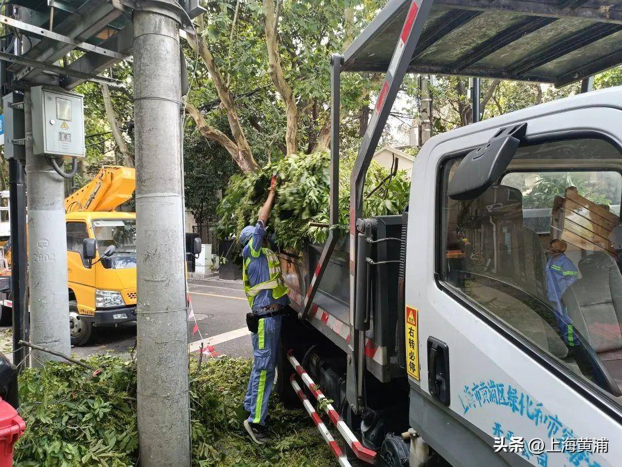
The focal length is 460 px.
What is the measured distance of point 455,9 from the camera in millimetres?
2385

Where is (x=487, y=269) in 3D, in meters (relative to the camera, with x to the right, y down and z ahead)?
(0.71, 0.14, 1.83)

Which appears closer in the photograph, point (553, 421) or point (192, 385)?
point (553, 421)

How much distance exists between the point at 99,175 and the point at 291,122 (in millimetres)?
3605

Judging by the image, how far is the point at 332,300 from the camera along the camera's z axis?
3.19 m

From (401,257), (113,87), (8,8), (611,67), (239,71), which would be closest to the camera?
(401,257)

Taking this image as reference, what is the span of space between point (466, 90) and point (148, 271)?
6.88 metres

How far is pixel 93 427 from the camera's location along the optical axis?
303 cm

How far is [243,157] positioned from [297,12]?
3213 mm

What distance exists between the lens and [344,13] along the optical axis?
782cm

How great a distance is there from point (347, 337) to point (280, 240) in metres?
1.27

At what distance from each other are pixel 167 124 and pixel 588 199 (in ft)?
7.89

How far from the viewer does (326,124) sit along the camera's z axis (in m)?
9.27

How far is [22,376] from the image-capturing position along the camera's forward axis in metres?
3.72

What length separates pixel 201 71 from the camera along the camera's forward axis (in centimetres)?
1095

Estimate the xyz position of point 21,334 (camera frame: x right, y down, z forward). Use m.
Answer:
(-2.91, 1.01, 4.59)

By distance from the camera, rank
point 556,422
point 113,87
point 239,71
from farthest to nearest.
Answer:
point 239,71, point 113,87, point 556,422

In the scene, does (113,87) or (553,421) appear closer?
(553,421)

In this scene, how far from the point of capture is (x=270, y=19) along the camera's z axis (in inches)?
298

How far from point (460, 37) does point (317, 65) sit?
555 centimetres

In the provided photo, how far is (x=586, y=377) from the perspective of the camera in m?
1.39

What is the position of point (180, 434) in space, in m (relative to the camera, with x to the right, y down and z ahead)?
(-0.87, 1.34, 3.04)
